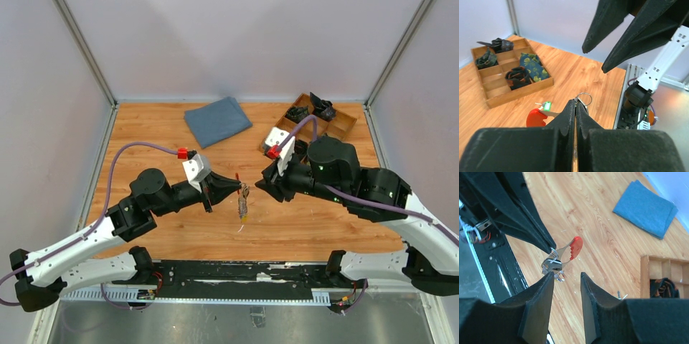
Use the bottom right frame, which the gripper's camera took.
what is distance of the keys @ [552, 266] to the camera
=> Roughly 197 millimetres.
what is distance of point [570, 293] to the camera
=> Roughly 503 millimetres.
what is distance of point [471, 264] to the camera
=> Roughly 498 millimetres.
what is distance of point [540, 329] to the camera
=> Roughly 87 millimetres.
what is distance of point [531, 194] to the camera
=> Roughly 599 millimetres.
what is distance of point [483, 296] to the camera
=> Roughly 473 millimetres.
